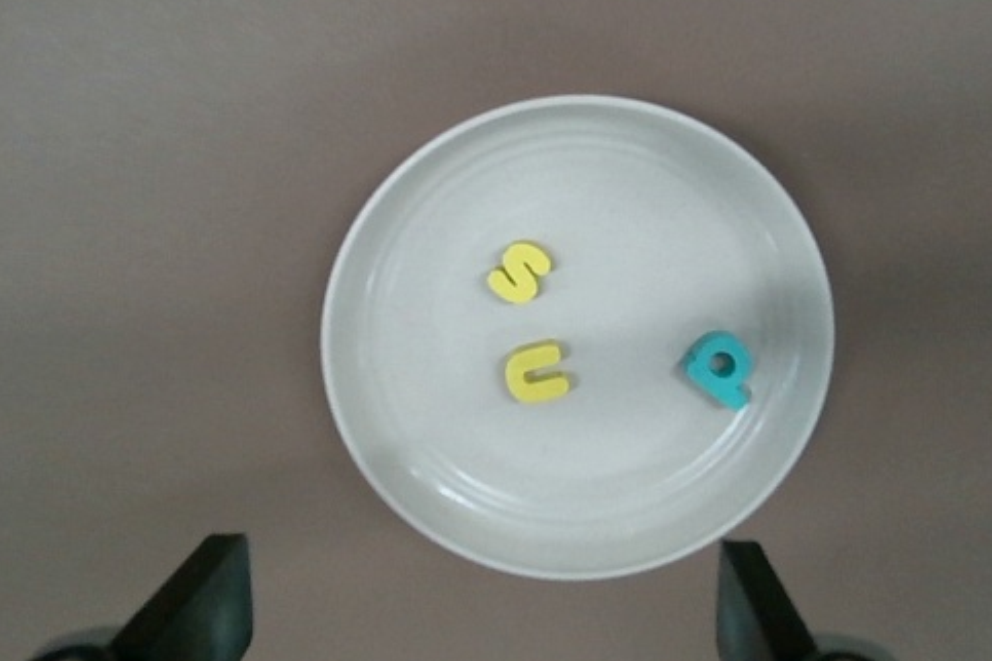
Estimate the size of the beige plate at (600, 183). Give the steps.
Physical size ≈ 19.8 cm
Edges: (321, 338), (834, 338)
Size in the image = 834 − 321 = 513 px
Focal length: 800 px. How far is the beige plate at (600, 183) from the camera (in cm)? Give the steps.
Distance from the camera = focal length × physical size ÷ size in the image = 800 × 19.8 ÷ 513 = 30.9 cm
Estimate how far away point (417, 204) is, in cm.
30.6
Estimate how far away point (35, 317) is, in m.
0.33
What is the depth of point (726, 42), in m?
0.30
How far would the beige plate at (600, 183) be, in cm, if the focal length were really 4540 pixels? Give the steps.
Distance from the camera = focal length × physical size ÷ size in the image = 4540 × 19.8 ÷ 513 = 175.2 cm
